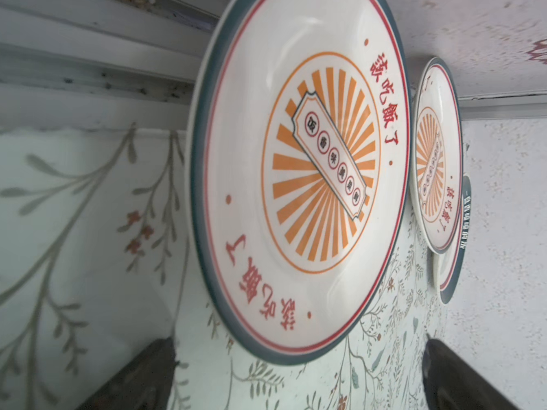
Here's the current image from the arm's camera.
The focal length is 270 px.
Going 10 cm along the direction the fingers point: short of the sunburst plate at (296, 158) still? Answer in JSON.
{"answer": false}

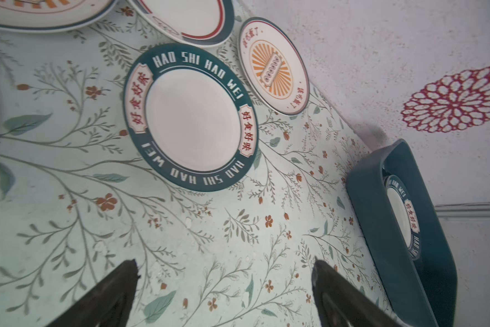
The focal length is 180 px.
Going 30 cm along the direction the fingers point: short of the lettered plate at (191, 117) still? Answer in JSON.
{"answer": false}

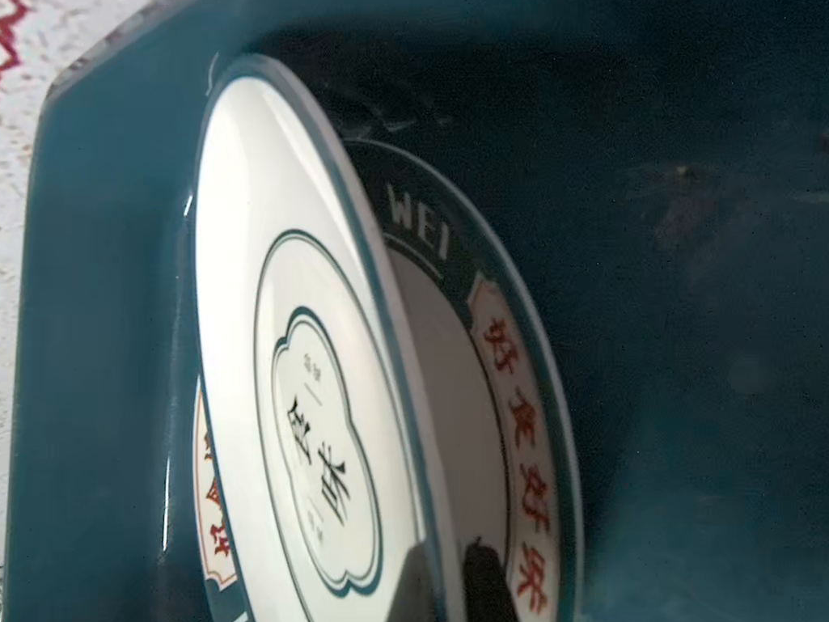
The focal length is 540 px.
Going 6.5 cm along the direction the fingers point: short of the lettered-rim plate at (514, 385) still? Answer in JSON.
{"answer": false}

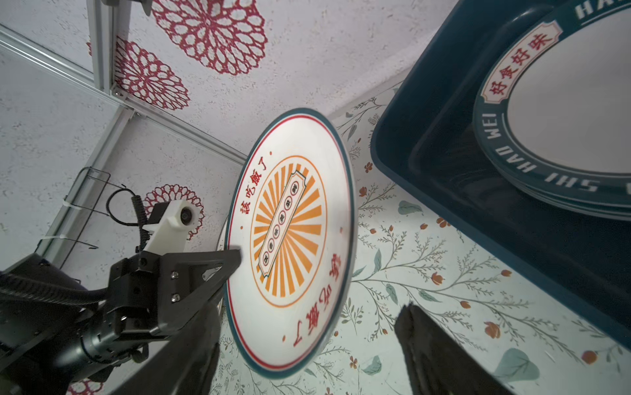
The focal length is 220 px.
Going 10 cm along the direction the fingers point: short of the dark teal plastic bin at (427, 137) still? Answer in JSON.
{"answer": true}

